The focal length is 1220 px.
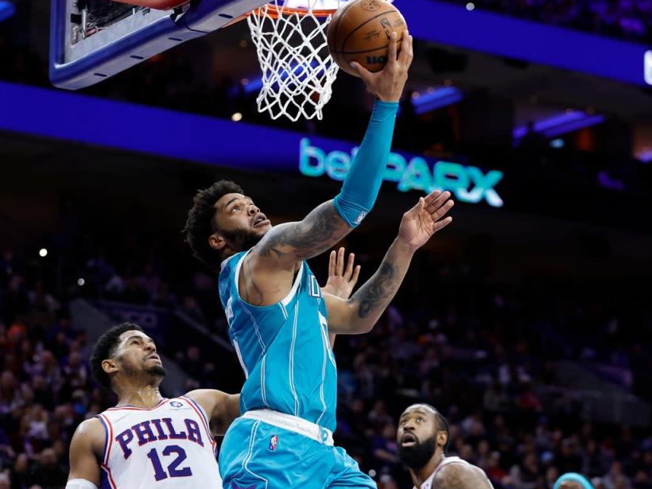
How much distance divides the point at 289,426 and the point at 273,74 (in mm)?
1928

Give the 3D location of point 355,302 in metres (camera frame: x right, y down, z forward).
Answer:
(0.12, 0.24, 4.98)

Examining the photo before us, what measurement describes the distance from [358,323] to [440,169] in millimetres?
15711

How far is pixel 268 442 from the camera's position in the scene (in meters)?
4.39

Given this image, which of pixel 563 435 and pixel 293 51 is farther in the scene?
pixel 563 435

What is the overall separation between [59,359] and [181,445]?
9.38 m

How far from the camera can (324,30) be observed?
5.92 meters

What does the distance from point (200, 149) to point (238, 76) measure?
19.1ft

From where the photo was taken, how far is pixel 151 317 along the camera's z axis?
1691 centimetres

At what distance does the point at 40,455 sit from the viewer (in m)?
11.3

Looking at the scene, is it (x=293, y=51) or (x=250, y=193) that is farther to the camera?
(x=250, y=193)

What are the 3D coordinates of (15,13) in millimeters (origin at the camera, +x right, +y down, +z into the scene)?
(-5248, -3897, 20518)

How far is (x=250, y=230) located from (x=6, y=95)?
44.1ft

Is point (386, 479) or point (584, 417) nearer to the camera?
point (386, 479)

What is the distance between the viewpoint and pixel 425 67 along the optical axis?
22807 mm

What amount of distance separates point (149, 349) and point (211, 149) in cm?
1376

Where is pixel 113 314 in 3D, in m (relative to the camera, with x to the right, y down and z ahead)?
(-2.92, 0.96, 16.69)

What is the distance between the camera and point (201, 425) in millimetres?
5091

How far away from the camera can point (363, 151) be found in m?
4.05

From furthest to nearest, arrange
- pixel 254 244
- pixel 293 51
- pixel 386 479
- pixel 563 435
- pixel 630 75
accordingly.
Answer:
1. pixel 630 75
2. pixel 563 435
3. pixel 386 479
4. pixel 293 51
5. pixel 254 244

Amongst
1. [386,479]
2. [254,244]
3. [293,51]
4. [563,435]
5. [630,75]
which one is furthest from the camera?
[630,75]

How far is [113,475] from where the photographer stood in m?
4.91

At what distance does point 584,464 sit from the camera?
16935 mm
